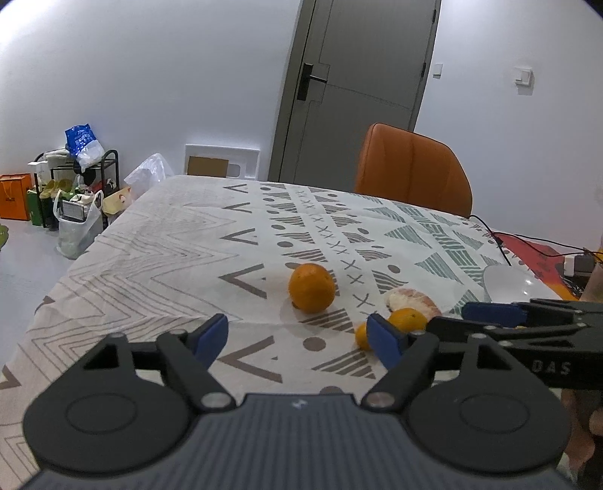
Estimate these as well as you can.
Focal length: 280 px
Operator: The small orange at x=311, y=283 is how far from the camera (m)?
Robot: 0.226
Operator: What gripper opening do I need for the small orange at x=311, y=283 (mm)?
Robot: 38
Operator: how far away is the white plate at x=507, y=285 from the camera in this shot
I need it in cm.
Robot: 31.0
